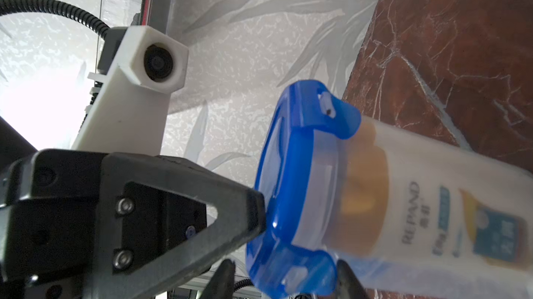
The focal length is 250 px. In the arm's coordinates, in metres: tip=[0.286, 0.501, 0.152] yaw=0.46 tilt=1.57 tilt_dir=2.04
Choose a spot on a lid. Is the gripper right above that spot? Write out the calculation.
Lid: pixel (289, 269)
Where the gripper would land: (282, 269)
Offset right in the image ≈ 0.004 m
Offset up in the image ≈ -0.002 m
Image right, in the arm's axes = (cos(yaw), sin(yaw)) = (cos(0.46), sin(0.46)) = (0.896, 0.444)
Image up, in the arm's axes = (-sin(yaw), cos(yaw)) = (-0.444, 0.896)
Move = offset right × image right + offset up × image up = 0.004 × (0.896, 0.444) + (-0.002) × (-0.444, 0.896) = (0.004, 0.000) m
Target = tip + move = (0.286, 0.501) + (0.004, 0.000) = (0.290, 0.501) m
Length of the move = √(0.004² + 0.000²) = 0.004 m
Lined up (within 0.02 m)? 0.004 < 0.02, so yes
